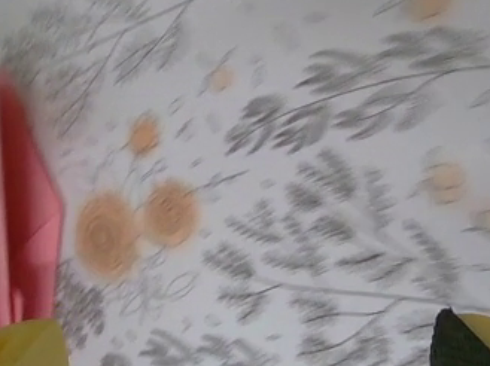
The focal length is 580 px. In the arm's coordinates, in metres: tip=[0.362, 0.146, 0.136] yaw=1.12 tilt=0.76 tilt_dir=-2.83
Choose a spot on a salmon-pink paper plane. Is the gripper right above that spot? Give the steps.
Salmon-pink paper plane: at (5, 197)
Going straight down, the gripper lands at: (448, 249)
Offset right in the picture: about -0.227 m
Offset up in the picture: about 0.015 m
Picture right, in the arm's axes = (cos(yaw), sin(yaw)) = (cos(1.12), sin(1.12)) = (0.436, 0.900)
Picture up, in the arm's axes = (-sin(yaw), cos(yaw)) = (-0.900, 0.436)
Move = offset right * picture right + offset up * picture up = -0.227 * (0.436, 0.900) + 0.015 * (-0.900, 0.436) = (-0.112, -0.198) m
New position = tip + move = (0.362, 0.146) + (-0.112, -0.198) = (0.250, -0.052) m
Length of the move = sqrt((-0.112)^2 + (-0.198)^2) = 0.227 m
Lined up (within 0.02 m)? 0.227 >= 0.02, so no
